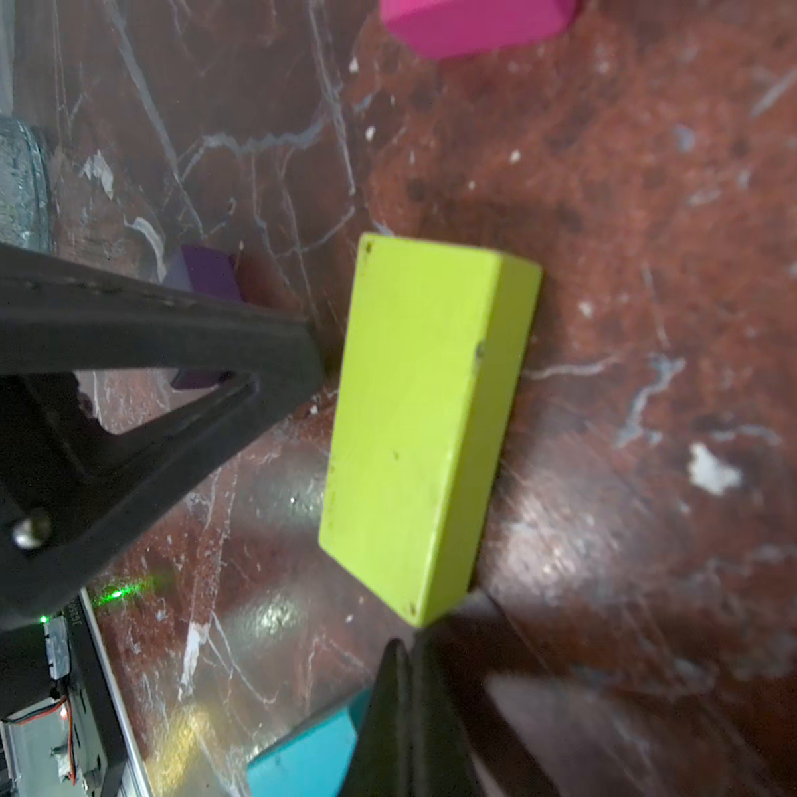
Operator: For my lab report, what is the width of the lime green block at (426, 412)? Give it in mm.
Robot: Something like 32 mm.
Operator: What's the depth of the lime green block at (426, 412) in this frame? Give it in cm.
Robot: Depth: 7.2 cm.
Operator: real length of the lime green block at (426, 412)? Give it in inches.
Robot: I'd say 2.3 in.
